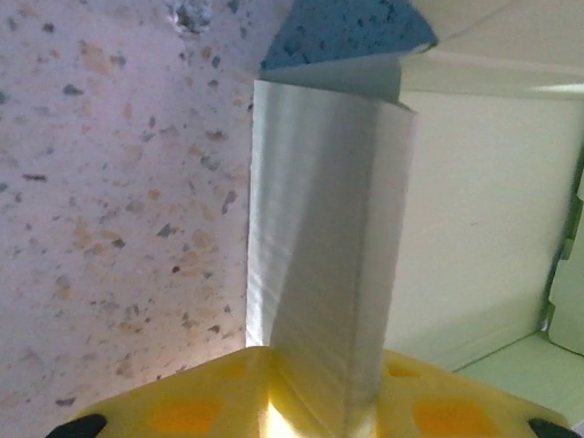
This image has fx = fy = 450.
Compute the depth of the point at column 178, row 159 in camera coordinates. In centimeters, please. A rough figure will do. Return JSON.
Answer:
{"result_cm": 8}
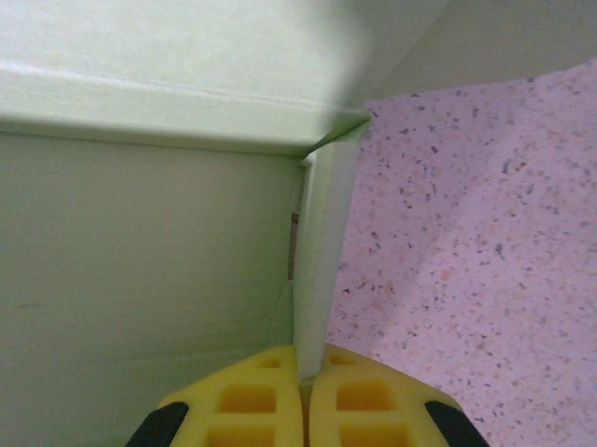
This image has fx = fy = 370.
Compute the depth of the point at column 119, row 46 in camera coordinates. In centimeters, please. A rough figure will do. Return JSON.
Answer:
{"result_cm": 9}
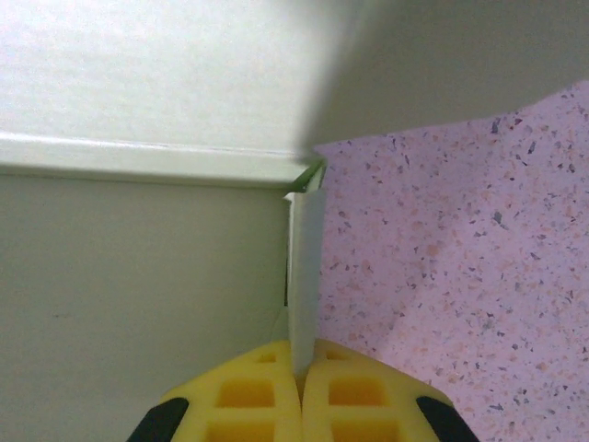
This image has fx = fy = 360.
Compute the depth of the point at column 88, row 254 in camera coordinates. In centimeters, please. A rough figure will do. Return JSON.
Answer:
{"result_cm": 10}
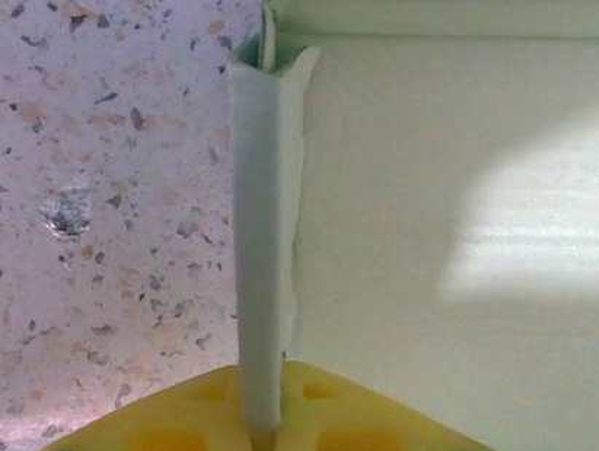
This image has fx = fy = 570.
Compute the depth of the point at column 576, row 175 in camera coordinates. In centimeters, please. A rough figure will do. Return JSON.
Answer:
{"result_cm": 12}
